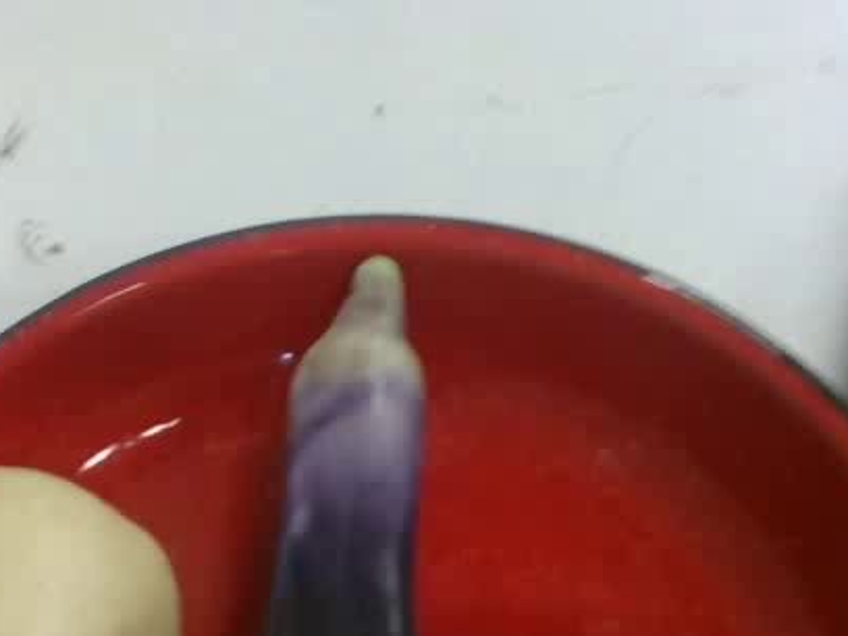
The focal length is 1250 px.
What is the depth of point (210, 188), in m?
0.34
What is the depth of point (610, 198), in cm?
31.5
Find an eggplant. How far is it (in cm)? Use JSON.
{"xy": [346, 585], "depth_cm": 24.6}
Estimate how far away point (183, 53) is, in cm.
35.8
